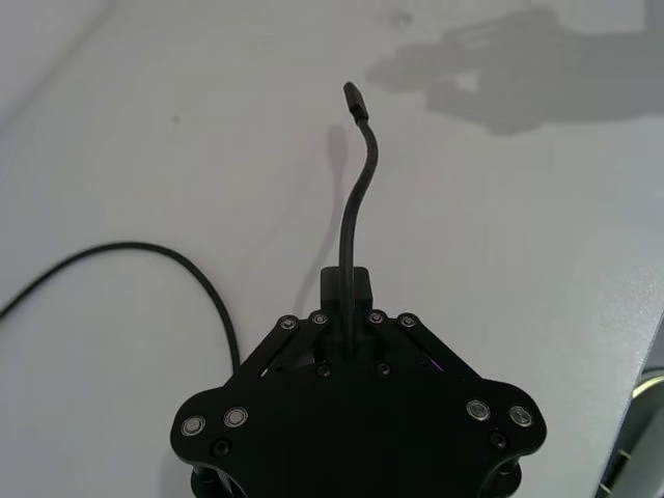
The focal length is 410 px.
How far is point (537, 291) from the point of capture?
0.656 feet

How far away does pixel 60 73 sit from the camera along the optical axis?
0.32m

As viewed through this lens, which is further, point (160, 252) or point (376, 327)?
point (160, 252)

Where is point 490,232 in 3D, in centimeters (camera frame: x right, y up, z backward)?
(8.5, 0.9, -21.6)

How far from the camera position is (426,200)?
23.0 cm

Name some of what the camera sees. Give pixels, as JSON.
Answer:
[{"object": "data cable", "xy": [358, 202]}]

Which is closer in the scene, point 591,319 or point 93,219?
point 591,319

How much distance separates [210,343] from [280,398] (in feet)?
0.39

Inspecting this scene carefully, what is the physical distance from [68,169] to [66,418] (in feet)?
0.54

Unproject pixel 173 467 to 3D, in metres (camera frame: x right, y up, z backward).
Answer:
(-0.073, -0.101, -0.188)

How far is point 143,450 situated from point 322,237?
14.0cm

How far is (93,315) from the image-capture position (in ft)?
0.75

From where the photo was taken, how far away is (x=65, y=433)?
0.20m

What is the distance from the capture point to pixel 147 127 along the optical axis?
28.5 centimetres

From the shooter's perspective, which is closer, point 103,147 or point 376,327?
point 376,327

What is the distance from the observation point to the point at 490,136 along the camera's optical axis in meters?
0.24

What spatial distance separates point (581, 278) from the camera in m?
0.20
